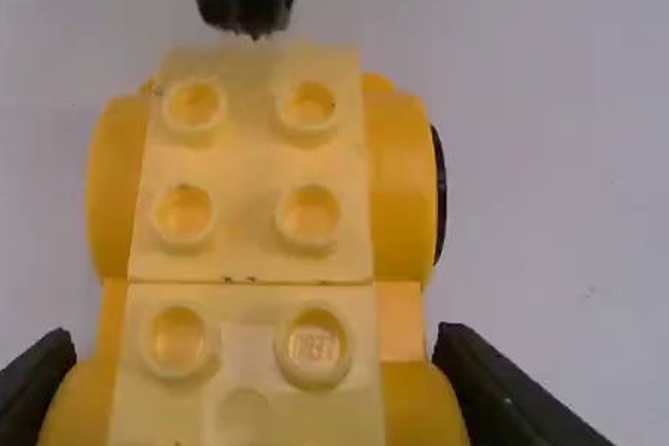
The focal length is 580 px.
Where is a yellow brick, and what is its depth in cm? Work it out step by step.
Location: (253, 174)
Endpoints: (144, 160), (366, 165)
Size in pixels = √((366 − 144)² + (165 − 160)²) = 222 px
Physical size ≈ 3.0 cm
Depth = focal length × physical size ÷ size in pixels = 580 × 3.0 ÷ 222 = 7.8 cm
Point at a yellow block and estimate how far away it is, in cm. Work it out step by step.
Location: (247, 387)
Endpoints: (115, 390), (380, 394)
Size in pixels = √((380 − 115)² + (394 − 390)²) = 265 px
Physical size ≈ 3.0 cm
Depth = focal length × physical size ÷ size in pixels = 580 × 3.0 ÷ 265 = 6.6 cm
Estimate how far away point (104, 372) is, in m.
0.07
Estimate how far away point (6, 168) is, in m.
0.13
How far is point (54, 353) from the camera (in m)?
0.08
